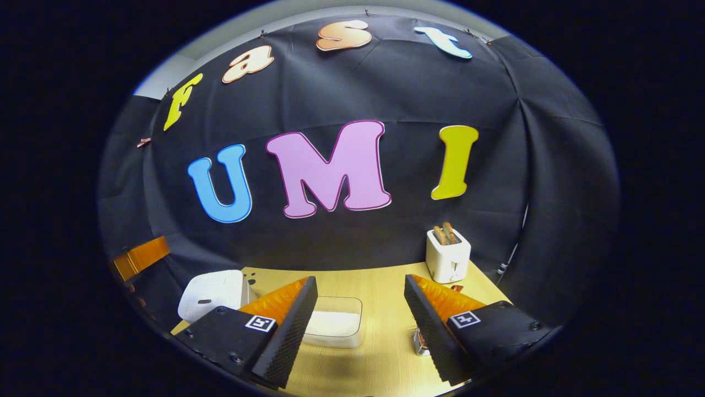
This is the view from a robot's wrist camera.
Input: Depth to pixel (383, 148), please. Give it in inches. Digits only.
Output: 19.6
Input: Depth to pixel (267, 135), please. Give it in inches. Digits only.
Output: 18.3
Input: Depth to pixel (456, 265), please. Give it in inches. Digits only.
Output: 19.2
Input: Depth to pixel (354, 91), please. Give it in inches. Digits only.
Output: 17.3
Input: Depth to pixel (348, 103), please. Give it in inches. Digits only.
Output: 17.8
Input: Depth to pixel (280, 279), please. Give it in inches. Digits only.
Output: 26.8
